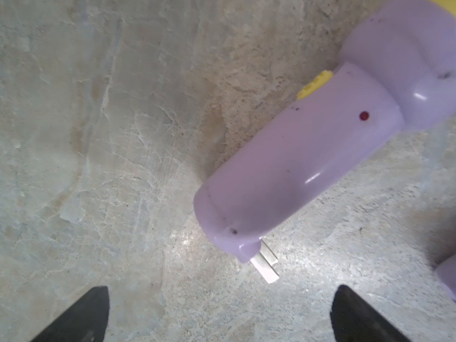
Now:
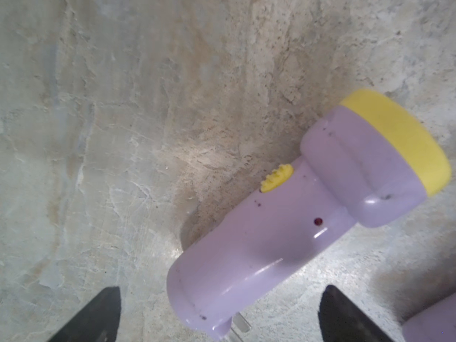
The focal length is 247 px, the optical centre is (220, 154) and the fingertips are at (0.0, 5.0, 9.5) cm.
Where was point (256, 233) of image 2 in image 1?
[296, 137]
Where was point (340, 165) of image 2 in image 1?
[391, 53]
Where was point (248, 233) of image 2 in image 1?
[287, 137]
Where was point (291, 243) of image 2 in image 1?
[334, 143]
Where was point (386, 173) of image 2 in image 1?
[447, 47]
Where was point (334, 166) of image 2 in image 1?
[384, 56]
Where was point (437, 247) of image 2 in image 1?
out of view
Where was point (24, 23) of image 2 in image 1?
out of view
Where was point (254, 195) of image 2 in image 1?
[290, 105]
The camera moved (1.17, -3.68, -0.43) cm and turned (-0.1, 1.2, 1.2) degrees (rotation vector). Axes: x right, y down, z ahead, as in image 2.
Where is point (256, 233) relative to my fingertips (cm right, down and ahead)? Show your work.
Same point in image 1: (296, 137)
Lens distortion: small
Without the rotation = (296, 137) rotated by (0.1, -1.2, -1.2) degrees = (290, 135)
Shift in y = 135 - 233 = -98 px
Pixels from centre = 135 - 154 = -19 px
Depth = (focal length * move down - pixels from centre * move ahead) / shift = (247 * (-3.68) - (-19) * (-0.43)) / (-98) = (-908.96 - 8.17) / (-98) = -917.13 / (-98) = 9.4 cm
Right of the camera ≈ 1.4 cm
Down from the camera ≈ 2.8 cm
From the fingertips = (right, down, depth) - fingertips = (1.4, 2.8, 9.4) - (0.0, 5.0, 9.5) = (1.4, -2.2, -0.1) cm
If I closed now, would that point be between the fingertips? no
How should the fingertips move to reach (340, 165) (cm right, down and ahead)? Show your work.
Same point in image 1: (391, 53)
Lens distortion: small
Without the rotation = (391, 53) rotated by (0.1, -1.2, -1.2) degrees = (381, 50)
Shift in y = 50 - 165 = -115 px
Pixels from centre = 50 - 154 = -104 px
Depth = (focal length * move down - pixels from centre * move ahead) / shift = (247 * (-3.68) - (-104) * (-0.43)) / (-115) = (-908.96 - 44.72) / (-115) = -953.68 / (-115) = 8.3 cm
Right of the camera = (x - centre x) * depth / focal length = (340 - 220) * 8.3 / 247 = 4.0 cm
Down from the camera = (y - centre y) * depth / focal length = (165 - 154) * 8.3 / 247 = 0.4 cm
From the fingertips = (right, down, depth) - fingertips = (4.0, 0.4, 8.3) - (0.0, 5.0, 9.5) = (4.0, -4.6, -1.2) cm
If I closed now, would that point be between the fingertips? no
